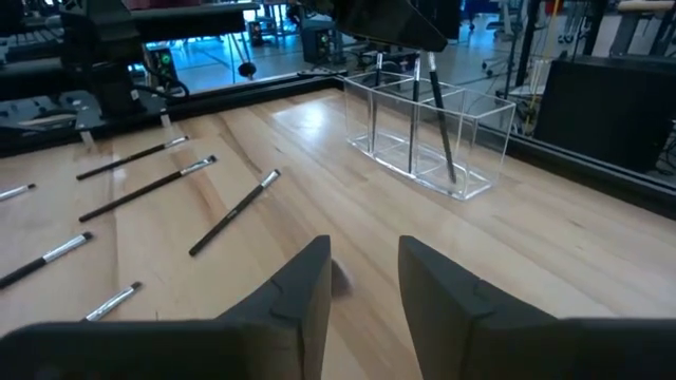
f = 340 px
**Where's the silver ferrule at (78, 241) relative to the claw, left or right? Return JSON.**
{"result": "left"}

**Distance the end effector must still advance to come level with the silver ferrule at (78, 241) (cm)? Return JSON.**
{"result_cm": 16}

